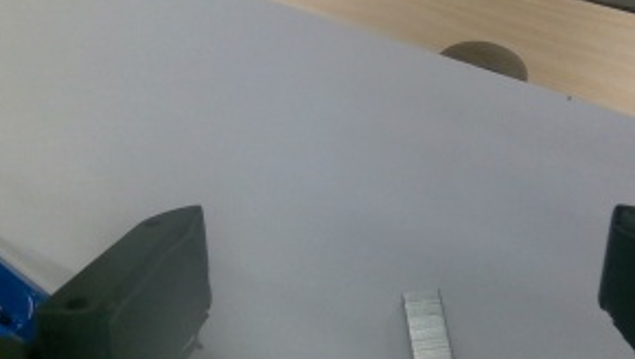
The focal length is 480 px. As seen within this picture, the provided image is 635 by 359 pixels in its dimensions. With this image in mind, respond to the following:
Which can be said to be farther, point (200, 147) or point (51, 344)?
point (200, 147)

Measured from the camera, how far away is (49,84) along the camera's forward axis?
0.812 feet

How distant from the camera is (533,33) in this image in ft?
0.85

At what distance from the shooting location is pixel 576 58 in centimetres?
24.5

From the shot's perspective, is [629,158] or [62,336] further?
[629,158]

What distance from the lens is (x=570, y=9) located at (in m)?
0.27

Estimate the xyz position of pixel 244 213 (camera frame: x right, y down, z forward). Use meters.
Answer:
(-0.028, 0.013, 0.189)

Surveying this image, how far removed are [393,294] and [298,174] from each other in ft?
0.21

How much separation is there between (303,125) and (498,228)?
0.09 m

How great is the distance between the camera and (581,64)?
0.793 ft

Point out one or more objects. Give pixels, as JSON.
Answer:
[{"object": "round grey plug", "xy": [485, 58]}]

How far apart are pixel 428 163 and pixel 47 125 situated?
17.4cm

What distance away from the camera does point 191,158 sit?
209mm

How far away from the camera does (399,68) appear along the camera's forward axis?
0.23 meters

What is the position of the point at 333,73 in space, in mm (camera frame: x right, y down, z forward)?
(8, -50, 228)

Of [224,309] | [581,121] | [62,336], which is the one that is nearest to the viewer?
[62,336]

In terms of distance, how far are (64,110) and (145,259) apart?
0.617 ft

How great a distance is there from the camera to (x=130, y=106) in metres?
0.23
